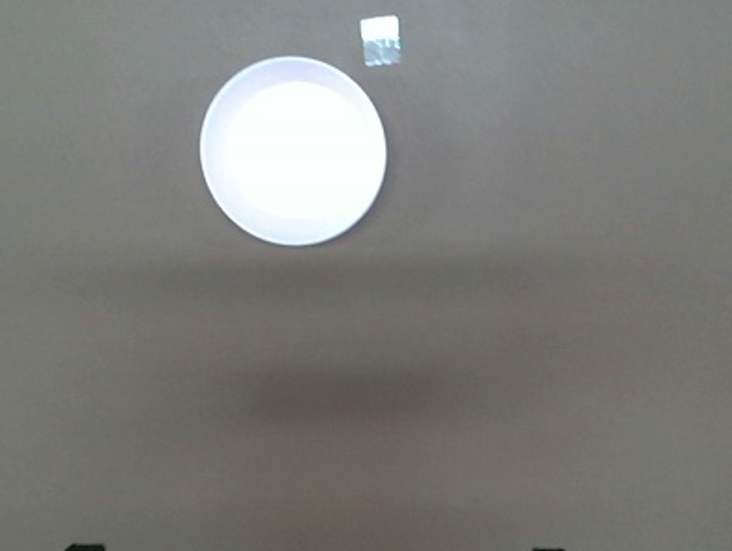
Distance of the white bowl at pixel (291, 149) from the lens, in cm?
~50.6 cm.
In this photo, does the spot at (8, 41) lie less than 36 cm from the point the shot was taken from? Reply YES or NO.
NO.
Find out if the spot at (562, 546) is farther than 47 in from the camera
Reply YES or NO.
NO.
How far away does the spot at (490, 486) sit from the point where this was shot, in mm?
~567 mm.
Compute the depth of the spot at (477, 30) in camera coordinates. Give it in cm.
~48.9 cm.
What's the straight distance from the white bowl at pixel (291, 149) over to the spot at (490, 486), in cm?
~30.3 cm.
